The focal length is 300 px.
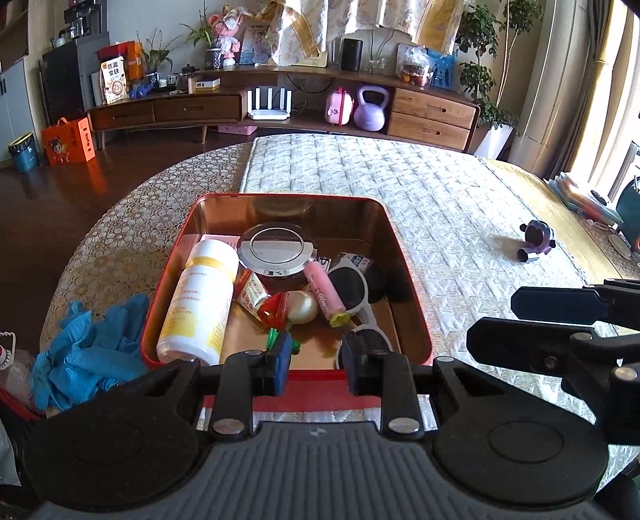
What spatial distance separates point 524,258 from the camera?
336 millimetres

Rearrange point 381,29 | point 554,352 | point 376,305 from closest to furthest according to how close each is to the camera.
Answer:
1. point 554,352
2. point 376,305
3. point 381,29

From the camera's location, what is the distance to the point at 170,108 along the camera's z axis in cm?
144.9

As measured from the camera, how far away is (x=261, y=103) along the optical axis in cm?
159.7

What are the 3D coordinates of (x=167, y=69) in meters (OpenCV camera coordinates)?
(-1.022, -1.349, 1.532)

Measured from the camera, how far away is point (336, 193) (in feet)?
1.34

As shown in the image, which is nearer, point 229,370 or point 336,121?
point 229,370

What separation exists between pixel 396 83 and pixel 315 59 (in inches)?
19.59

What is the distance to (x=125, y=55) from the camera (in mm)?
1342

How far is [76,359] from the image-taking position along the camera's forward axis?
6.22 inches

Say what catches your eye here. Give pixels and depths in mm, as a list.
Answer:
- red tin (404, 280): 223 mm
- round metal lid (276, 250): 267 mm
- pink tube (324, 292): 229 mm
- purple toy (536, 240): 338 mm
- white bottle (200, 304): 193 mm

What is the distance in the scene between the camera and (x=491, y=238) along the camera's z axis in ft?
1.22

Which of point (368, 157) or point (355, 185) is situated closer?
point (355, 185)

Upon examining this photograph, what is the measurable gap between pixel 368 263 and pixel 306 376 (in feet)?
0.47

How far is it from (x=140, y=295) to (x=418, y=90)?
1660mm

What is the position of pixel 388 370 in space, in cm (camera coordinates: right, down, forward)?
(2.3, 3.3, 8.9)

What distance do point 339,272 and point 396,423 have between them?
0.19 metres

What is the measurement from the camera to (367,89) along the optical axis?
1.44 metres
